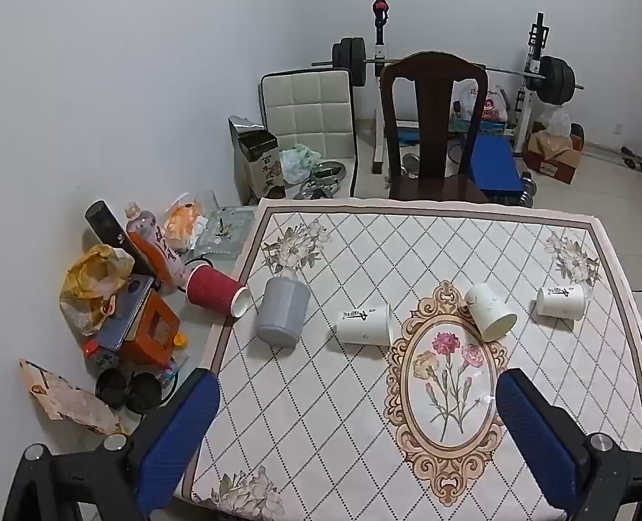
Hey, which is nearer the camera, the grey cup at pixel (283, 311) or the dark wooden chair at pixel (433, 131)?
the grey cup
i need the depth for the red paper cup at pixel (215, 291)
614 mm
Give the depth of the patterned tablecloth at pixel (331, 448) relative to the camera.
463 mm
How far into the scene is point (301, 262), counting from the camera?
716 mm
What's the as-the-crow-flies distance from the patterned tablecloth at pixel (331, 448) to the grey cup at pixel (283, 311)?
238 mm
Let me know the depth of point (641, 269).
1285 mm
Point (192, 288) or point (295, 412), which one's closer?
point (295, 412)
